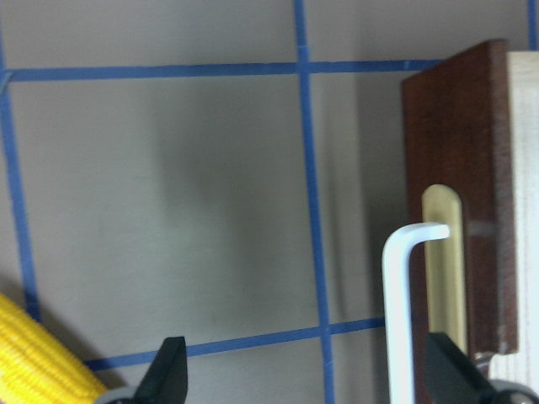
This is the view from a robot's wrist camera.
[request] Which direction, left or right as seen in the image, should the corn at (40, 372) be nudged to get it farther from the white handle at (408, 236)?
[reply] left
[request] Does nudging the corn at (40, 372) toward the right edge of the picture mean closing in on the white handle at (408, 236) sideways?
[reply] yes
